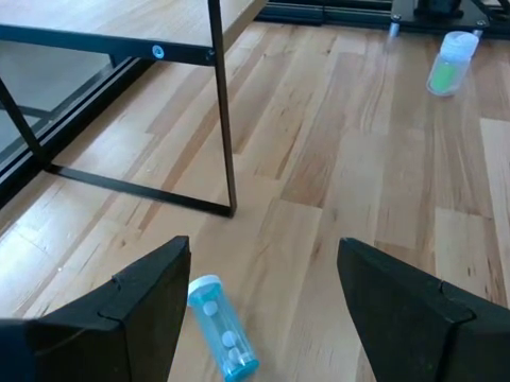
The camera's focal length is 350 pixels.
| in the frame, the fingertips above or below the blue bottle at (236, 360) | above |
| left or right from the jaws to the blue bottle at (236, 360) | left |
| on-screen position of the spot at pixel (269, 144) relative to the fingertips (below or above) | above |
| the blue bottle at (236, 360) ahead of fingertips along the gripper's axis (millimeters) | 57 |
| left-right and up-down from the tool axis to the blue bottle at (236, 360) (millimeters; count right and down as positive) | (-13, 103) |
